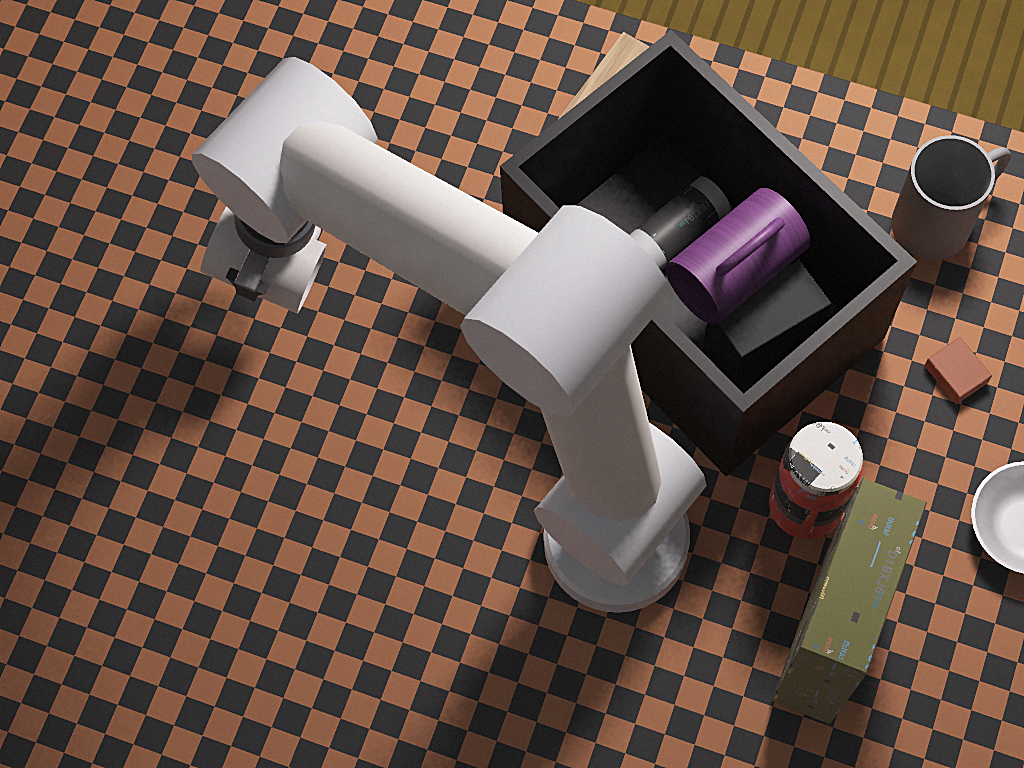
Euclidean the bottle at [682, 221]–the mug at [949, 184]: 26cm
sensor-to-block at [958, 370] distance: 169cm
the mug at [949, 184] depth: 175cm
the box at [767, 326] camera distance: 162cm
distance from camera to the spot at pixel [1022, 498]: 166cm
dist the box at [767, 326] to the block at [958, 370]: 20cm
